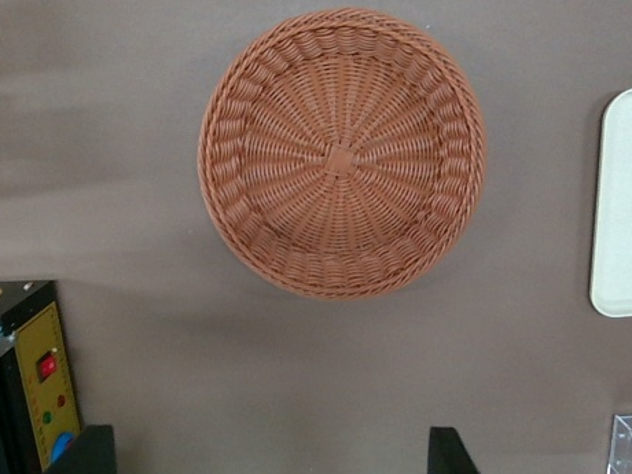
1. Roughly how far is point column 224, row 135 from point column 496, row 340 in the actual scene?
40.6 cm.
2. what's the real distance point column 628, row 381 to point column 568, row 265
18.3 cm.
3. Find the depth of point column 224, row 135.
55.7 cm.
